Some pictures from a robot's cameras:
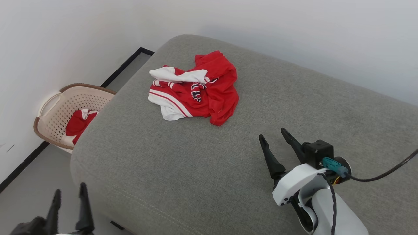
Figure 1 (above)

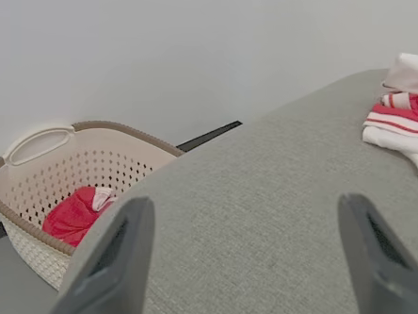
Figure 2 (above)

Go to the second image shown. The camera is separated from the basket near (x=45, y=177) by 804 millimetres.
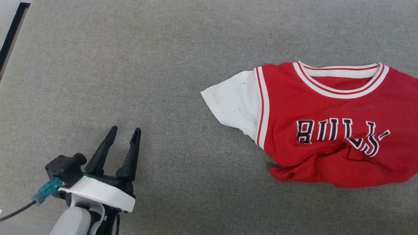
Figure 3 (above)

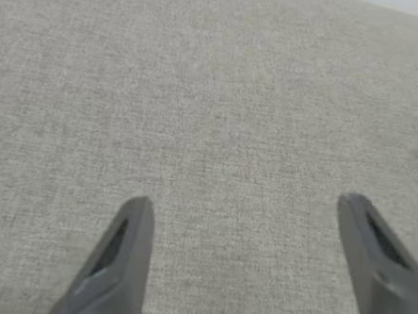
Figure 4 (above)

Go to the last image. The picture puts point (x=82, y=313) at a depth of 78 millimetres.
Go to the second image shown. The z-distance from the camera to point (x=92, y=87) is 805 millimetres.
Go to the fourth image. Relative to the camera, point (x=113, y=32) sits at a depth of 254 millimetres.
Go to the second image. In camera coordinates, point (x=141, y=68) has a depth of 853 millimetres.
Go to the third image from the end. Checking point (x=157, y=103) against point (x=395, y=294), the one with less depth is point (x=395, y=294).
